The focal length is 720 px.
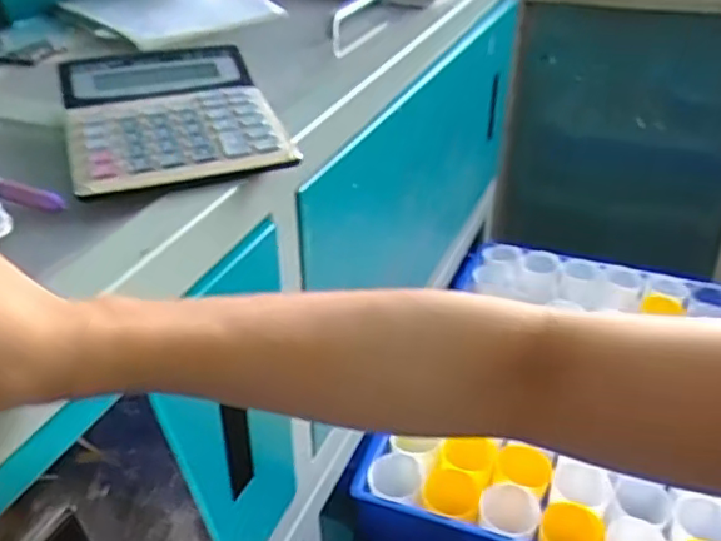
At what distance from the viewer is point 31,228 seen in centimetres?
43.3

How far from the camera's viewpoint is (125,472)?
14.63 inches

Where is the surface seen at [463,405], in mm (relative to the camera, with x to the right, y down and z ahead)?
(50, 65, 348)

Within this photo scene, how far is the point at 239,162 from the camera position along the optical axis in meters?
0.473

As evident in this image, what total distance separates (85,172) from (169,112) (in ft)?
0.301

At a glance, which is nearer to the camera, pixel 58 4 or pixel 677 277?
pixel 58 4

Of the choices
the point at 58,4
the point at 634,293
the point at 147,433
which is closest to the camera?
the point at 147,433

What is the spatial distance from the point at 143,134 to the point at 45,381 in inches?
9.69

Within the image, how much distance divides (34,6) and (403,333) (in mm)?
632

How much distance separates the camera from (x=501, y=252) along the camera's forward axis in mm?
1167

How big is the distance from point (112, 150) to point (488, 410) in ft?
0.971

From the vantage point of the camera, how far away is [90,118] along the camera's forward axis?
50.6 centimetres

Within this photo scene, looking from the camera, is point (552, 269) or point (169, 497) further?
point (552, 269)

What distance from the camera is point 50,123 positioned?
21.77 inches

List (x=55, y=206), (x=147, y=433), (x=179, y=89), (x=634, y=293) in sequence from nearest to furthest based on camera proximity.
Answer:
(x=147, y=433) < (x=55, y=206) < (x=179, y=89) < (x=634, y=293)

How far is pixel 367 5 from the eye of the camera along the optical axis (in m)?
0.855

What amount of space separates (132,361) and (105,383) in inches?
0.56

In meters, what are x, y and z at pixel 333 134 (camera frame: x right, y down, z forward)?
(-0.032, -0.163, 0.869)

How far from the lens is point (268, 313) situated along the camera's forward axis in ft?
1.073

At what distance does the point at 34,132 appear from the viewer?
21.64 inches

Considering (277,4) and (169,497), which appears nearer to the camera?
(169,497)

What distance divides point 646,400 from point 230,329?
0.184 metres

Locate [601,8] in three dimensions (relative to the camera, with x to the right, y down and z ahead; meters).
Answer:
(0.478, -0.520, 1.431)
